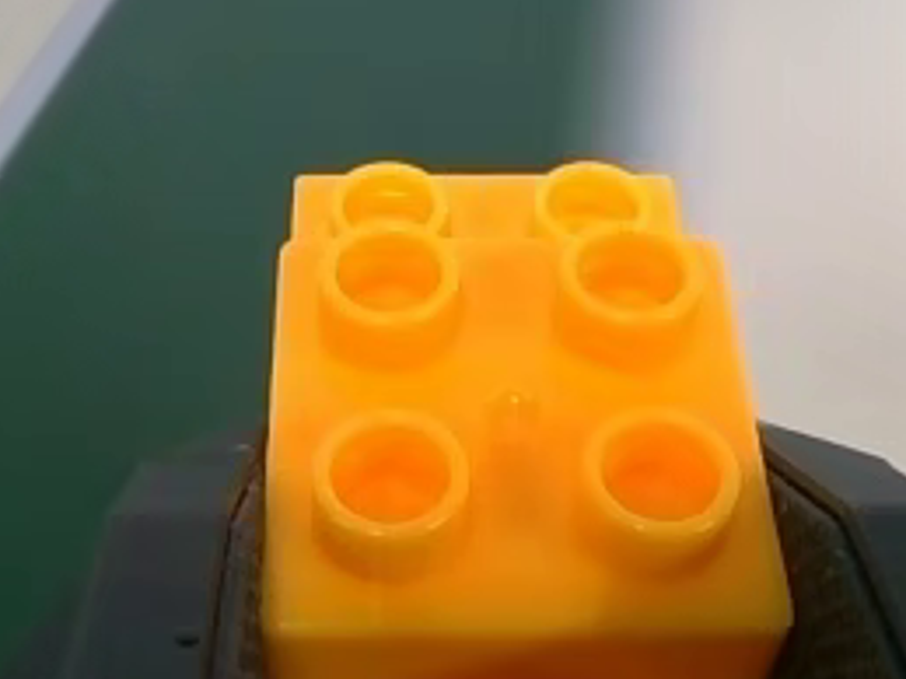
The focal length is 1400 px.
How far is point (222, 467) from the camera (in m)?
0.089
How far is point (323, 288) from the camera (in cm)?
9.4
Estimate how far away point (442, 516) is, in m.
0.080
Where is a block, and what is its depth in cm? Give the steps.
Position in the image: (522, 575)
Endpoints: (265, 594), (786, 586)
Size in pixels = sqrt((786 - 265)^2 + (594 - 586)^2) = 521 px
Real size: about 3.0 cm
Depth = focal length * real size / size in pixels = 1400 * 3.0 / 521 = 8.1 cm
